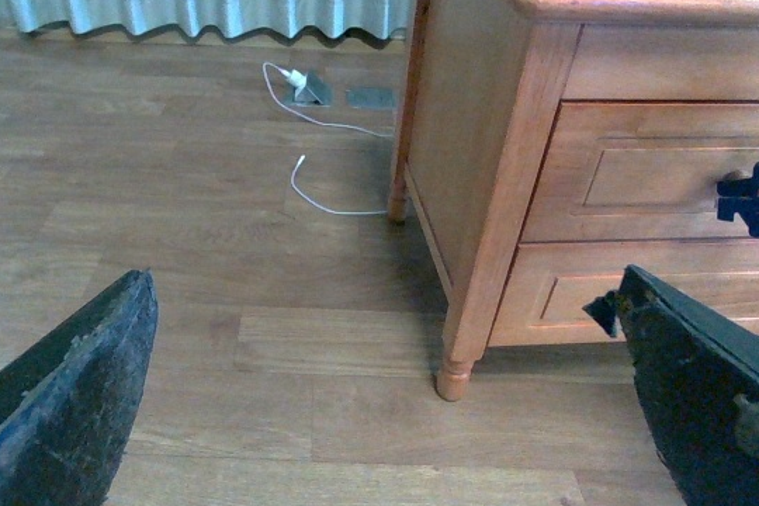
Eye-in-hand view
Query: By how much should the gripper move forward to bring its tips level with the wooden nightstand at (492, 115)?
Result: Roughly 37.1 centimetres.
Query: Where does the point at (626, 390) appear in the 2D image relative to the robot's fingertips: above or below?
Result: Below.
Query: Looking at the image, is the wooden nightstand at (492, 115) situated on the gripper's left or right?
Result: right
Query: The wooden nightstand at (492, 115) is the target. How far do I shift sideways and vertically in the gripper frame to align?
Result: Right: 13.9 centimetres; down: 12.4 centimetres.
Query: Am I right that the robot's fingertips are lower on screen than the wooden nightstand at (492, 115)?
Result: Yes.
